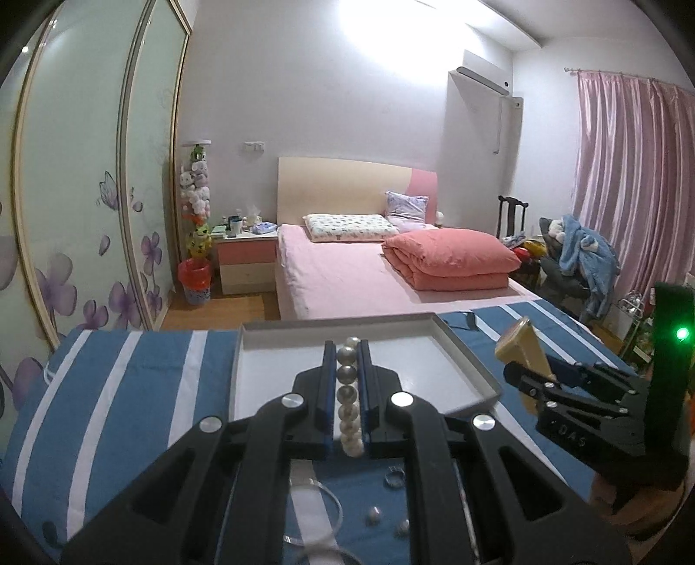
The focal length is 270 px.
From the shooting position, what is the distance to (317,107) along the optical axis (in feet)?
6.036

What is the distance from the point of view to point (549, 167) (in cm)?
200.4

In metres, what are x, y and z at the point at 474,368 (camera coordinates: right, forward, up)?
(0.187, 0.343, -0.123)

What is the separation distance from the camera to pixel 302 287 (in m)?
1.246

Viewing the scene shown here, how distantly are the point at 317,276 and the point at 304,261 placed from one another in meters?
0.197

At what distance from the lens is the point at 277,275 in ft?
5.810

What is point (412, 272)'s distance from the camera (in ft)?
4.541

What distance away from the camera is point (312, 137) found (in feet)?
6.391

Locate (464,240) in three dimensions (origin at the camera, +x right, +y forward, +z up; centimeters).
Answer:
(65.5, 136.8, 24.1)

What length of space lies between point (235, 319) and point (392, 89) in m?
2.316

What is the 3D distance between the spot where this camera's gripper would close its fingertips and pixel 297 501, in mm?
179

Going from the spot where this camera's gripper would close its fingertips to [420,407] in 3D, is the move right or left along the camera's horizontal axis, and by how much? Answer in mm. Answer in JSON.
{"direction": "right", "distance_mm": 23}

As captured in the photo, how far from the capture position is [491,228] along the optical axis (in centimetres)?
285.9

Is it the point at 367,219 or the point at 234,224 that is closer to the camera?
the point at 234,224

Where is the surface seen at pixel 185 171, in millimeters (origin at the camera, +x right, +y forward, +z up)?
(-1203, 1606, 839)

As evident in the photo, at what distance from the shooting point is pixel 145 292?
4.229 feet

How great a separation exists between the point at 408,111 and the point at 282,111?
114.6 centimetres

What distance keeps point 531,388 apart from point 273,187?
7.213 feet

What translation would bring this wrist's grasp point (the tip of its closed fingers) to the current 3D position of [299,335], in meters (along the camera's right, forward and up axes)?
(-0.072, 0.269, -0.044)

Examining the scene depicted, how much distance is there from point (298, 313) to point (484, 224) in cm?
264.7

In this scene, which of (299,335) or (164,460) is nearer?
(164,460)

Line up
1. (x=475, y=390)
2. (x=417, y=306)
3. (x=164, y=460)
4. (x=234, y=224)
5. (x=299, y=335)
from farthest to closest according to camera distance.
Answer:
(x=234, y=224)
(x=417, y=306)
(x=299, y=335)
(x=475, y=390)
(x=164, y=460)

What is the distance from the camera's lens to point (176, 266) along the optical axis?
1.879m

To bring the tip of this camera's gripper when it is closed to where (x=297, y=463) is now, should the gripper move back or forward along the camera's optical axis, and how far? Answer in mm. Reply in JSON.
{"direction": "forward", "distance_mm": 90}

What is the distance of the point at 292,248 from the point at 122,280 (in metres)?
1.071

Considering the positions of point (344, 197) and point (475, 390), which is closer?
point (475, 390)

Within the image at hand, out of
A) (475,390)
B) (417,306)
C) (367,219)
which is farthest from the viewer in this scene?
(367,219)
